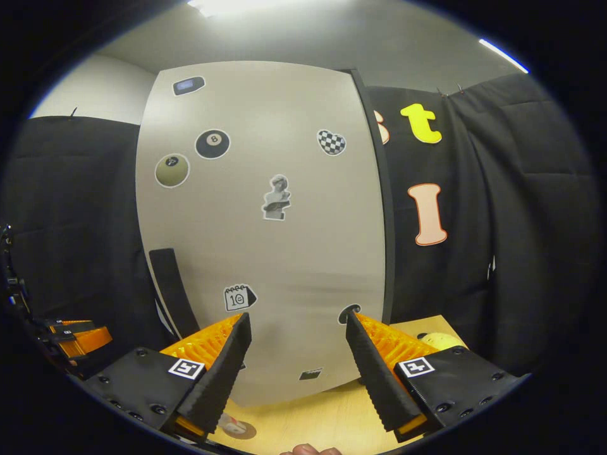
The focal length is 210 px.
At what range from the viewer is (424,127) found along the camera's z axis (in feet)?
2.53

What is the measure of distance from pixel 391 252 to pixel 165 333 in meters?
0.93

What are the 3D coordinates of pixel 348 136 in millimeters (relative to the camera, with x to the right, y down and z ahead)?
(78, -176, 306)

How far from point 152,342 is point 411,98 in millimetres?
1918

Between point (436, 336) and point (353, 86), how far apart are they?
32.91 inches

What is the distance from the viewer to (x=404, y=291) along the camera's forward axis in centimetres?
79.6

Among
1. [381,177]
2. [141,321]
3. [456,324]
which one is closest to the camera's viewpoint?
[381,177]

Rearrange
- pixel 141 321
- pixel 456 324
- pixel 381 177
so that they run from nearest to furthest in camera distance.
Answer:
1. pixel 381 177
2. pixel 141 321
3. pixel 456 324

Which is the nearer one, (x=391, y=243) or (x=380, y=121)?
(x=391, y=243)

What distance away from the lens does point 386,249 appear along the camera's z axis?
343mm

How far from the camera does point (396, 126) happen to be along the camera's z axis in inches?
31.18

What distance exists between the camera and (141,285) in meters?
0.60

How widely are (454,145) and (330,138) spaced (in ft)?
3.03

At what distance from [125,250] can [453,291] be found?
1518 millimetres

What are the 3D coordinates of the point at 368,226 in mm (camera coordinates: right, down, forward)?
(108, -2, 324)

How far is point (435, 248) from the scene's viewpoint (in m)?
0.78

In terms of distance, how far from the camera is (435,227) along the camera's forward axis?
2.542 ft

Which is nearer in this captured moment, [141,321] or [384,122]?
[141,321]

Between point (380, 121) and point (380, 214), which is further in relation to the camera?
point (380, 121)

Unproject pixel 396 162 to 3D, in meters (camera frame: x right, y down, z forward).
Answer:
(0.417, -0.329, 0.793)

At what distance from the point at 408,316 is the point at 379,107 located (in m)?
1.18

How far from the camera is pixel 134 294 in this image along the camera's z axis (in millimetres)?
588

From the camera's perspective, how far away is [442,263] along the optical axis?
30.32 inches
